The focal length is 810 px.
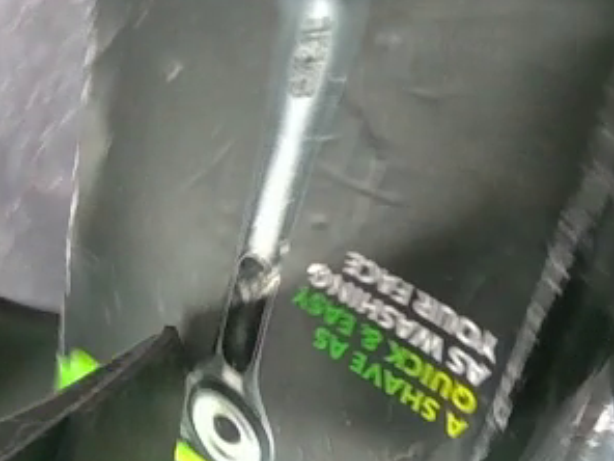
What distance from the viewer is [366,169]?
12.0 cm

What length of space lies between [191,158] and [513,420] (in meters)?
0.069

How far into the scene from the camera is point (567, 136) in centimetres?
10.1

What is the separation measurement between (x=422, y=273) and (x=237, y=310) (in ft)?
0.126

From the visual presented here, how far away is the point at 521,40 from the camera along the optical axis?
0.102m

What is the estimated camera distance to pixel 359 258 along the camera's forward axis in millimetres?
123

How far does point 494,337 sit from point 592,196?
2.4cm

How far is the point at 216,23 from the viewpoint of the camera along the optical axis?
133 mm

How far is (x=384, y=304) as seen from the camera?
0.122 metres

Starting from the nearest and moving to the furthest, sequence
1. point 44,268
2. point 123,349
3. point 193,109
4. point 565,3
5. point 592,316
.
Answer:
1. point 565,3
2. point 592,316
3. point 193,109
4. point 123,349
5. point 44,268

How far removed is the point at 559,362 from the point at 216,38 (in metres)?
0.074

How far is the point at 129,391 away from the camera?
12.5 cm

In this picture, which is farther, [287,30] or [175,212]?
[175,212]

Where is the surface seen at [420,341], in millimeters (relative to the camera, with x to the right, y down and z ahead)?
(17, 17, 120)

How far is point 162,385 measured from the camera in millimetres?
141

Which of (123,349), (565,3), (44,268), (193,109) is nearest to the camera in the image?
(565,3)

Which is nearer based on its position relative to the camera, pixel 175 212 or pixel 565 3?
pixel 565 3

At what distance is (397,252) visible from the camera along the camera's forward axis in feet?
0.391

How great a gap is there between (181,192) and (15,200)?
0.486 feet

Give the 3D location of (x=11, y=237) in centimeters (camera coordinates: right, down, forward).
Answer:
(-9.7, 0.3, 28.1)

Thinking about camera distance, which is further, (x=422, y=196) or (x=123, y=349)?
(x=123, y=349)

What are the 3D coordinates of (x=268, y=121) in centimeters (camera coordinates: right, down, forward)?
(-0.6, -1.7, 12.9)
